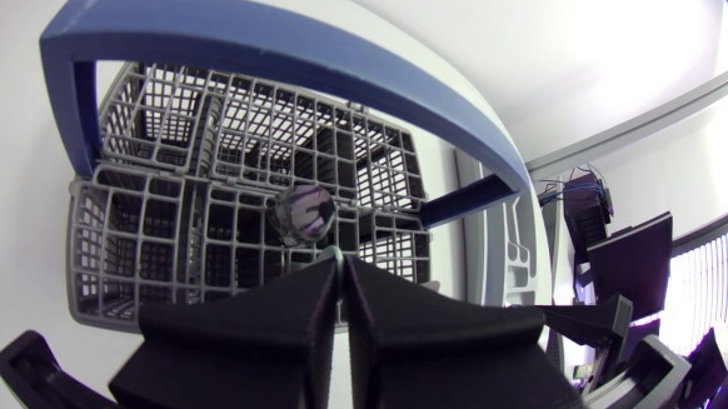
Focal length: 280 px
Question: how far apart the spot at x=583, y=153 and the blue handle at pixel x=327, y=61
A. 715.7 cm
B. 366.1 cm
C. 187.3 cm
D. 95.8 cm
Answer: D.

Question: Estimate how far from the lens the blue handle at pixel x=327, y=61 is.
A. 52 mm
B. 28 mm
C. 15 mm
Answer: A.

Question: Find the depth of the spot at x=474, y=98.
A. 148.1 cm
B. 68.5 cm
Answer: B.

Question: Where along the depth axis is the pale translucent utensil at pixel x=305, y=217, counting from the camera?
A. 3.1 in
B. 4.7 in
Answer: B.

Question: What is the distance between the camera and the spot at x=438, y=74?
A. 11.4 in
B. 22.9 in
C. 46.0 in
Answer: B.

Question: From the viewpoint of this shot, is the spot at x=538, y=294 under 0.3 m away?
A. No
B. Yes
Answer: A.

